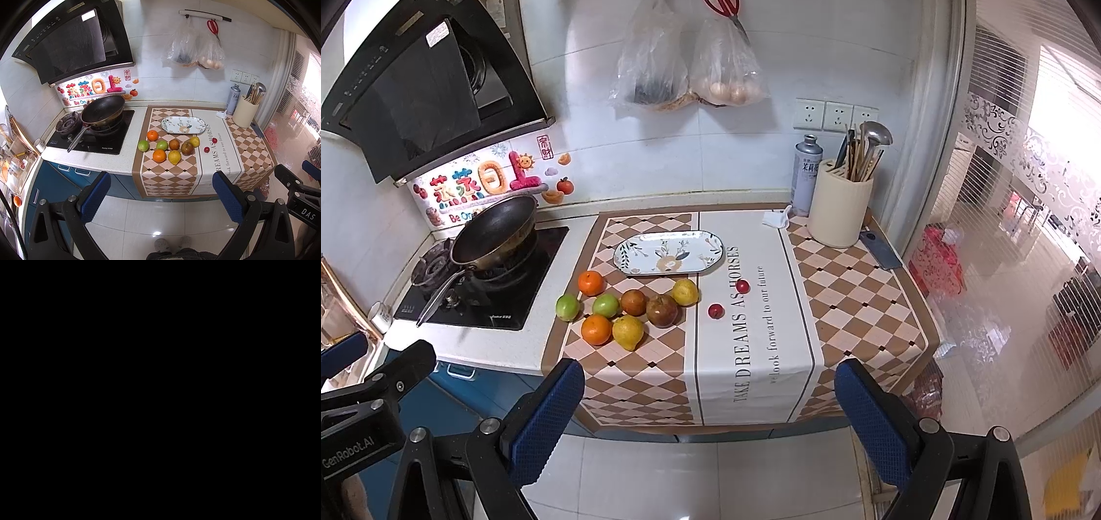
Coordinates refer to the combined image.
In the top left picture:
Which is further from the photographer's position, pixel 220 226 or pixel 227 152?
pixel 220 226

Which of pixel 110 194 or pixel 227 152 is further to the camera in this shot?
pixel 110 194

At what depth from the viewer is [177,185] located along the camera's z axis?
61.9 cm

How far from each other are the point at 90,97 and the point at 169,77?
683mm

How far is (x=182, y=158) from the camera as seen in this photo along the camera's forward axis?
23.82 inches

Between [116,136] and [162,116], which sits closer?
[116,136]

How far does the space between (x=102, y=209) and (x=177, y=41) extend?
158.8 centimetres

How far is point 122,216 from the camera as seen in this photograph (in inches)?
40.01

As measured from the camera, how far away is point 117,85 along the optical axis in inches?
32.43

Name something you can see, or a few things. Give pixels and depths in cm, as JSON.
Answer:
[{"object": "oval patterned plate", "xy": [183, 125], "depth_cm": 77.0}, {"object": "checked cloth", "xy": [166, 176], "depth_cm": 55.5}, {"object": "spray can", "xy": [234, 98], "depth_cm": 75.5}, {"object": "black wok", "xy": [103, 110], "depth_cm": 79.4}, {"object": "utensil holder", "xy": [245, 115], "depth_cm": 67.8}]

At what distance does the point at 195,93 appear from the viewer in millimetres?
855

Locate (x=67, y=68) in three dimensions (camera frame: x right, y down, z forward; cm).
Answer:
(-56.2, -40.5, 48.8)

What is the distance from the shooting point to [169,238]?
86.4 centimetres

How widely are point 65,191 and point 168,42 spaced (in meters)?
1.472

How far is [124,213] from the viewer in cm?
104.8

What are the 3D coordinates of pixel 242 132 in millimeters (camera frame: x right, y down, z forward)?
(558, -21, 715)

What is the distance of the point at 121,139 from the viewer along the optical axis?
69.9 centimetres

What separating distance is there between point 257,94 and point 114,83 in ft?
3.327
